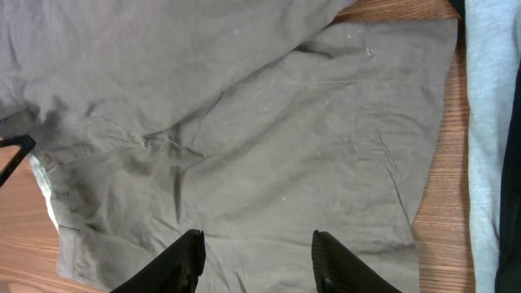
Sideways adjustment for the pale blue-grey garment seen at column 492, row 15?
Right: 15 cm.
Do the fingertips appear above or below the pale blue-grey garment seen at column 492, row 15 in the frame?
Below.
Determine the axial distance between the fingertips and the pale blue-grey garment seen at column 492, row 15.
About 12 cm.
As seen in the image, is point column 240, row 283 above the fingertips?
No.
